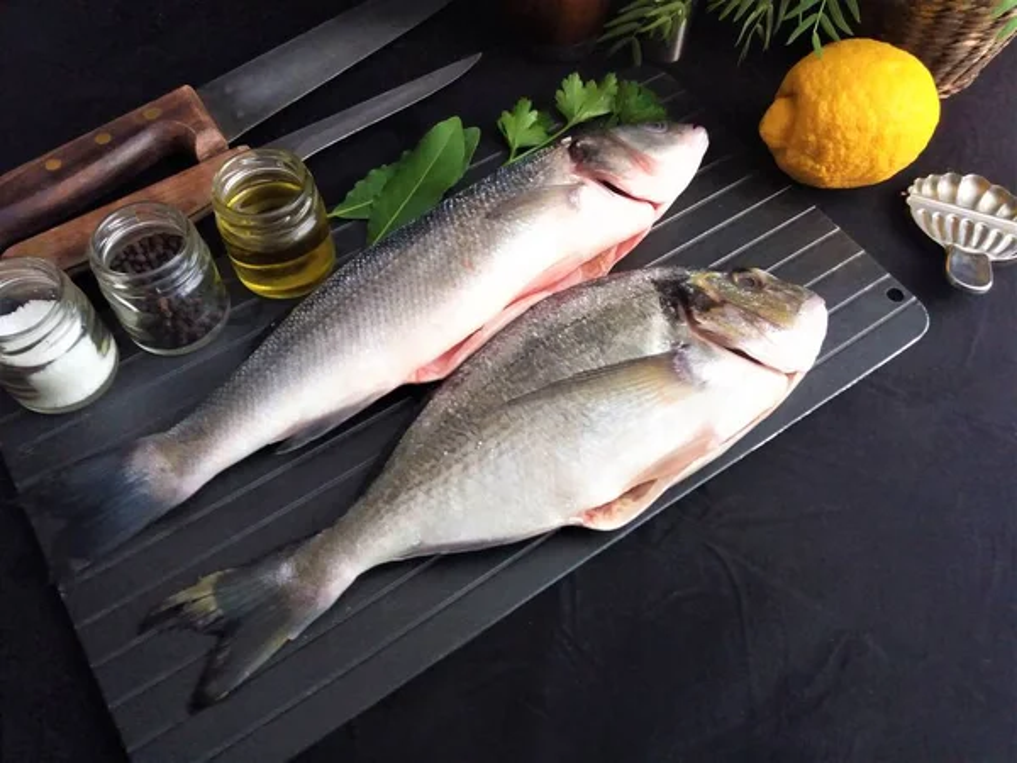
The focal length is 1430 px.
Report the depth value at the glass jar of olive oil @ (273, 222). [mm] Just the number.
590
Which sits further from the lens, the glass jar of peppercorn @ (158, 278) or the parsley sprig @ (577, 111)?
parsley sprig
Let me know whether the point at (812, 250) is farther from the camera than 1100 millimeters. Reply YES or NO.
NO
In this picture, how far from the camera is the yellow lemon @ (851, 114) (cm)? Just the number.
62.2
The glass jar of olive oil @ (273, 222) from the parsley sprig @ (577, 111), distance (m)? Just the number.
0.168
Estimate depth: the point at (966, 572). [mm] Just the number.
571
